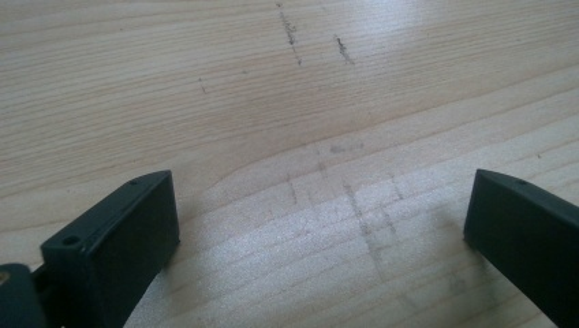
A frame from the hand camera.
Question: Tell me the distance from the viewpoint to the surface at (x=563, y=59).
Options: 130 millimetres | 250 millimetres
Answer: 130 millimetres

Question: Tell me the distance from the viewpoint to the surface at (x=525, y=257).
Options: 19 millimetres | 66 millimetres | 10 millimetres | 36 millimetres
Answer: 66 millimetres

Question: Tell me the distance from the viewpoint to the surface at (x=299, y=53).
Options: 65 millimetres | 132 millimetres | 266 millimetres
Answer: 132 millimetres

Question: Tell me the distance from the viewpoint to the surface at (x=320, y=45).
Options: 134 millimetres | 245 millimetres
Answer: 134 millimetres

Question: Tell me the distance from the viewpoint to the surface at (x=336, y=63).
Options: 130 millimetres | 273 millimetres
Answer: 130 millimetres

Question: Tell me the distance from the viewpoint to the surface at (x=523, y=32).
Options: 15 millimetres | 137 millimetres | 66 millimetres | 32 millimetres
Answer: 137 millimetres

